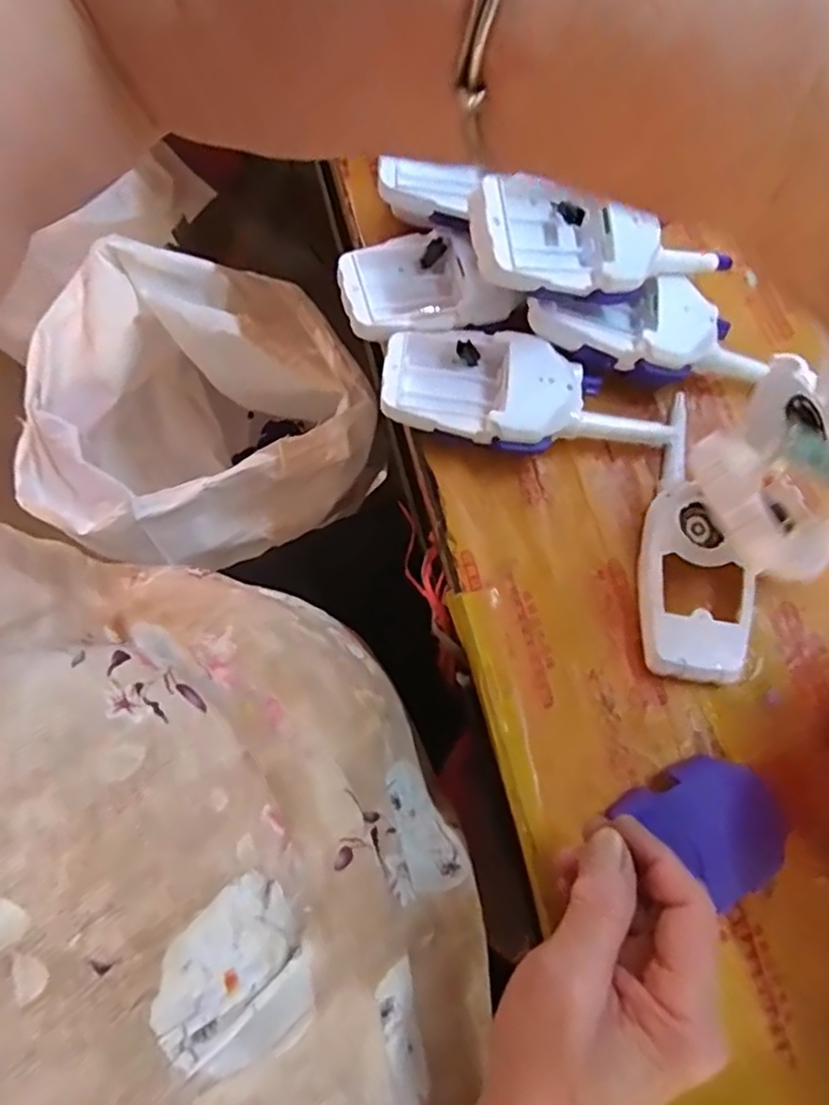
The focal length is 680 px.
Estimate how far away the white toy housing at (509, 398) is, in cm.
38.4
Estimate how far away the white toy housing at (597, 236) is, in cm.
36.4
